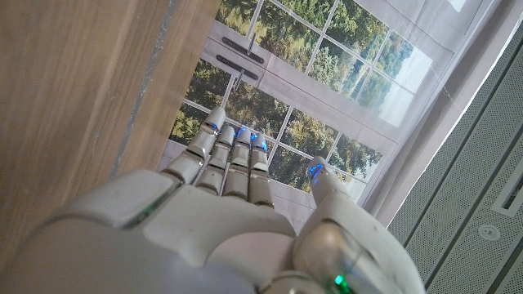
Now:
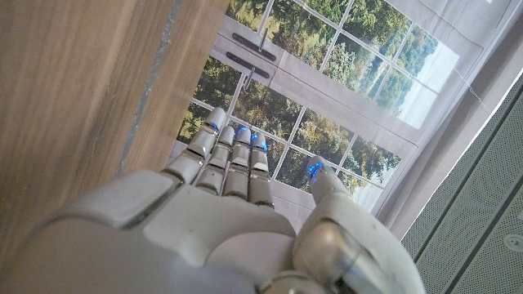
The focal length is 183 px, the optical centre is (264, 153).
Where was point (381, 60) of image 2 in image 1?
[362, 63]
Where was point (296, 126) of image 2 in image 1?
[284, 125]
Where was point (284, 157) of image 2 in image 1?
[273, 154]
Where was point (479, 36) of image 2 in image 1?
[449, 42]
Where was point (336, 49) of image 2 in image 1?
[320, 53]
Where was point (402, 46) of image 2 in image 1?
[381, 50]
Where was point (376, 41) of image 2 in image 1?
[357, 45]
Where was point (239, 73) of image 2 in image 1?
[229, 74]
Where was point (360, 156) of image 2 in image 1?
[345, 153]
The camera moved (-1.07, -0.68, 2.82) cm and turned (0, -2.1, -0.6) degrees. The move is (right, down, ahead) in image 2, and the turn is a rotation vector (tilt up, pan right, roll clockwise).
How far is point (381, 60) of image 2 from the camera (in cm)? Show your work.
Same point in image 1: (362, 63)
Lens distortion: small, but non-square pixels can throw off triangulation
Estimated depth ≈ 53.6 cm
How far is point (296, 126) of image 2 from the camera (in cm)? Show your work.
Same point in image 1: (284, 125)
Lens distortion: small
With the camera's turn undone = (284, 125) rotated by (0, 2.1, 0.6) degrees = (291, 125)
Disparity in x = 291 − 296 = -5 px, too small to triangulate
Estimated depth ≈ 54.9 cm
